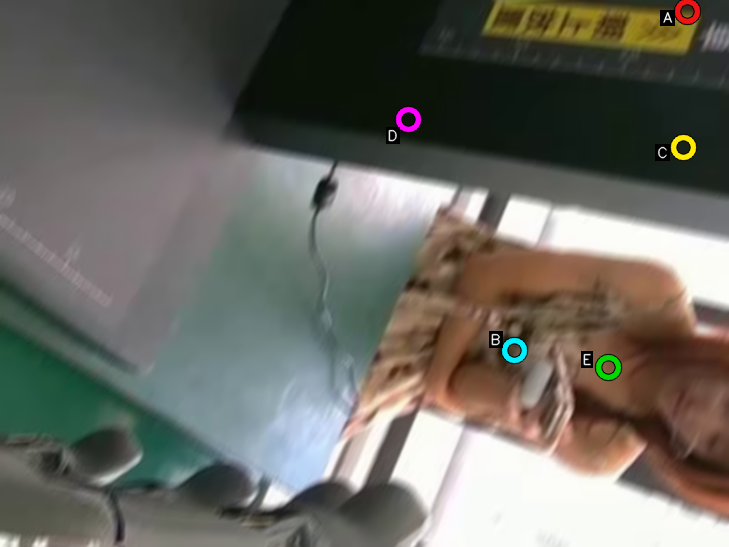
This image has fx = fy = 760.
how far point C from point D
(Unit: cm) around 12.2 cm
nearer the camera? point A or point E point A
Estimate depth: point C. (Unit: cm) around 35.3 cm
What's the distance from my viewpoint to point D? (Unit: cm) around 39.5 cm
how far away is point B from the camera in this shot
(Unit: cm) around 109.4 cm
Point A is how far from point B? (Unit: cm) around 75.0 cm
